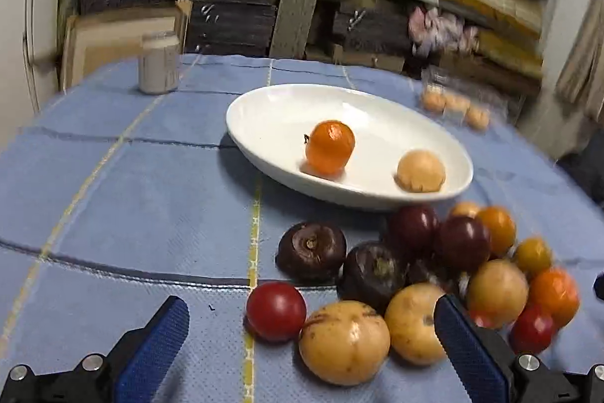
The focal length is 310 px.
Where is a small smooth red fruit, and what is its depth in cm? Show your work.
Location: (276, 311)
Opposite edges: (246, 308), (306, 316)
Size in pixels = √((306 − 246)² + (316 − 308)²) = 61 px
Actual size ≈ 3.1 cm
Distance from the camera = focal length × actual size / size in pixels = 310 × 3.1 / 61 = 15.8 cm
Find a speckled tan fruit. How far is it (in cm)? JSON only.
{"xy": [344, 342], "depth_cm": 13.1}
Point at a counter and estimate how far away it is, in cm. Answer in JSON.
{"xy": [111, 221], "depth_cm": 19.9}
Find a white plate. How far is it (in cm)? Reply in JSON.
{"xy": [261, 121], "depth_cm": 33.6}
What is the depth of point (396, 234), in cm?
20.9
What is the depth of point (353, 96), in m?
0.401
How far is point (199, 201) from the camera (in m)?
0.236
